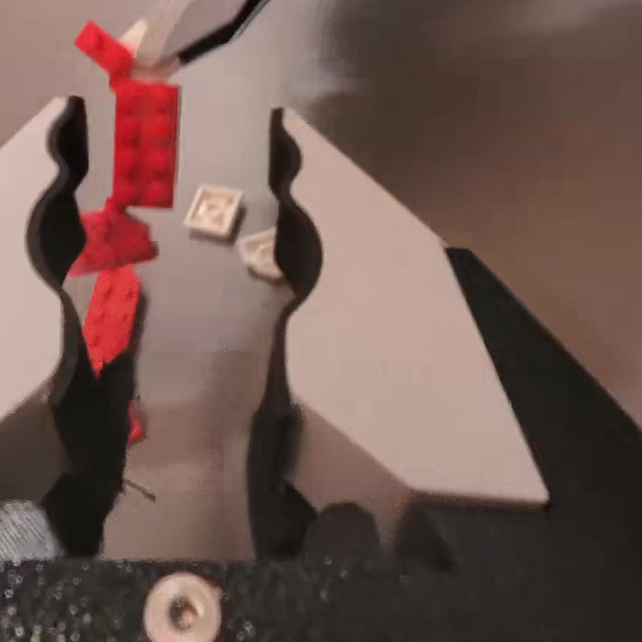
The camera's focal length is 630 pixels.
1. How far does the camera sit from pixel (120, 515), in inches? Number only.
7.3
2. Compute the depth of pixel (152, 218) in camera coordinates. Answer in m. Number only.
0.217
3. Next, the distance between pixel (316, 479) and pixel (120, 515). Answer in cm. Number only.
12.5
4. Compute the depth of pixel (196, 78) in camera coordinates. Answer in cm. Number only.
23.9
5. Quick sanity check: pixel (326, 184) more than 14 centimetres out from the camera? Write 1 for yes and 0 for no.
0
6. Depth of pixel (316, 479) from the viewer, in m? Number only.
0.079
